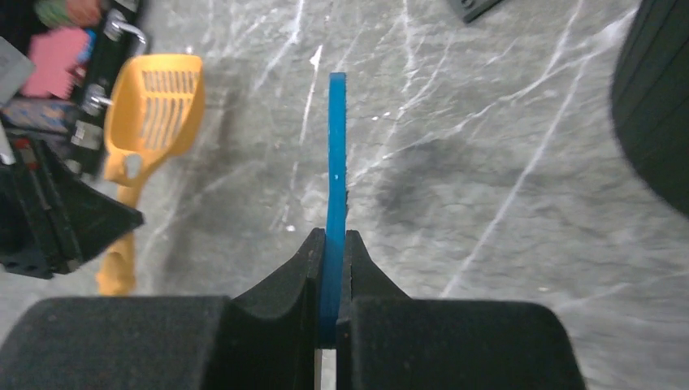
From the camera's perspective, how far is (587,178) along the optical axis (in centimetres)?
23.2

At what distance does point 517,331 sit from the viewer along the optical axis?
0.109ft

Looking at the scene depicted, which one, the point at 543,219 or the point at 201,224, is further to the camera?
the point at 201,224

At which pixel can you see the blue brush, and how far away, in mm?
(337,162), 159 mm

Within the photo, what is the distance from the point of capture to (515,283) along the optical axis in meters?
0.24

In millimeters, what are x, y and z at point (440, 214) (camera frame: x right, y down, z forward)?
(68, 16, 266)

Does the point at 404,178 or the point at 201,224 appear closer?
the point at 404,178

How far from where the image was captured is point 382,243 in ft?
0.92

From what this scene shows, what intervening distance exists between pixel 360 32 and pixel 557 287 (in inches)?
10.27

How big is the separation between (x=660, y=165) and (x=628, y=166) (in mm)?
38

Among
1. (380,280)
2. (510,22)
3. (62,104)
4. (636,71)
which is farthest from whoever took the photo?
(62,104)

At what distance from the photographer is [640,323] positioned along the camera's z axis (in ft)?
0.69

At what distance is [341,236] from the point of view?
0.13 meters

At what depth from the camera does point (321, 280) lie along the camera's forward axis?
101 millimetres

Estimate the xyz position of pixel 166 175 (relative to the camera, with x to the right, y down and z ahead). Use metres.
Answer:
(-0.205, -0.020, 0.390)

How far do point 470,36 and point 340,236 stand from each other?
0.23m

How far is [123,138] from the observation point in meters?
0.35

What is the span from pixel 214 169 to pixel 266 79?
10.6cm
